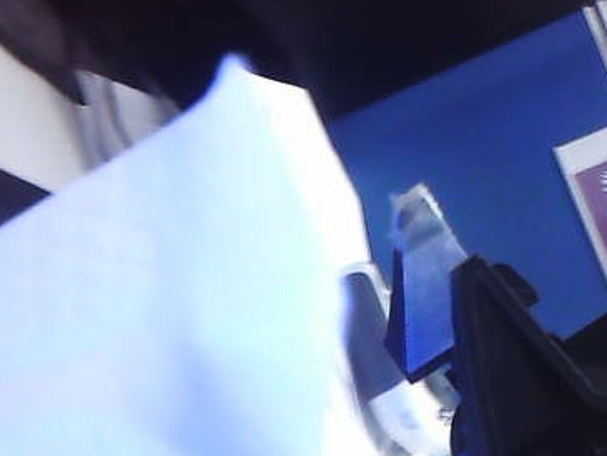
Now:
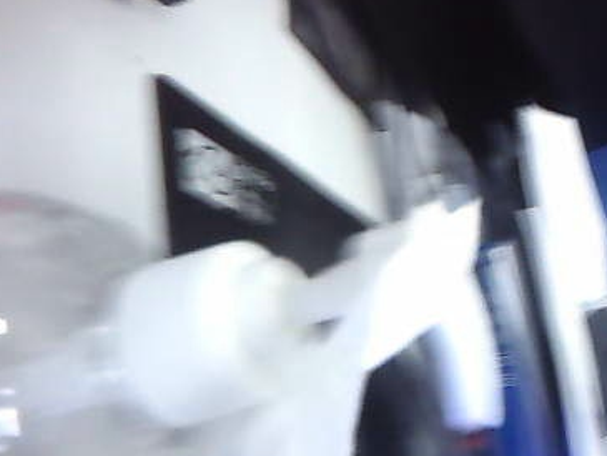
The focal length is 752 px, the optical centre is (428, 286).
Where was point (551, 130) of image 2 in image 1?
[278, 97]
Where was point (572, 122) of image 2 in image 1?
[305, 93]
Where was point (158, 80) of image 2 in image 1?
out of view
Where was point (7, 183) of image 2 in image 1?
out of view
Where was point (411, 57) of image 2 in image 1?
[110, 22]
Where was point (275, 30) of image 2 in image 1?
out of view
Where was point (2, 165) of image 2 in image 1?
out of view
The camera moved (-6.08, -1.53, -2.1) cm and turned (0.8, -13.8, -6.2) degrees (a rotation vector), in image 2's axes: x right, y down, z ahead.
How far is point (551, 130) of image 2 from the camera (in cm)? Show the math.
Same point in image 1: (278, 97)
Lens distortion: small
With the camera's turn undone = (278, 97) rotated by (-0.8, 13.8, 6.2) degrees = (481, 106)
Shift in x = 481 - 551 = -70 px
Pixels from centre = 481 - 428 = 53 px
Depth = (focal length × move right - pixels from centre × move ahead) / shift = (752 × (-6.08) - 53 × (-2.1)) / (-70) = (-4572.16 - (-111.3)) / (-70) = -4460.86 / (-70) = 63.7 cm
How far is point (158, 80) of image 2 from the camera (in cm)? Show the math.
Same point in image 1: out of view, so can't triangulate
Depth by eye ≈ 35.9 cm
